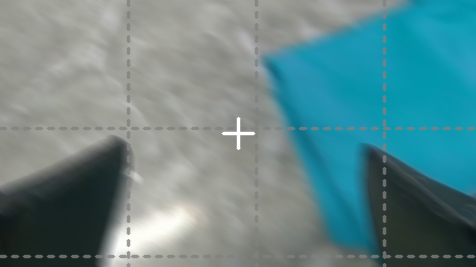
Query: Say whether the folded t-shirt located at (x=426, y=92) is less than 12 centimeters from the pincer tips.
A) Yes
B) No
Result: B) No
